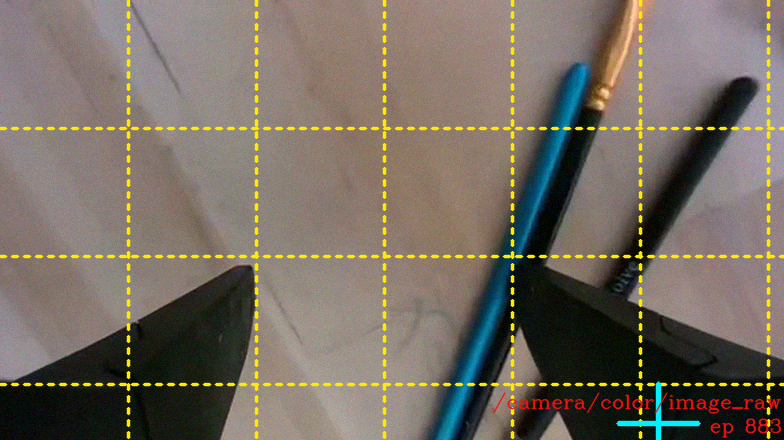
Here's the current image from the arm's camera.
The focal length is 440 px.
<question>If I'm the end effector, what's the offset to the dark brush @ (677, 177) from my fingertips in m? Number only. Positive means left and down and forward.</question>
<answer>[-0.07, -0.03, 0.00]</answer>
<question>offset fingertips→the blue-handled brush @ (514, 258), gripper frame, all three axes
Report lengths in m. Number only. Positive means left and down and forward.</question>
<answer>[-0.03, -0.01, 0.00]</answer>
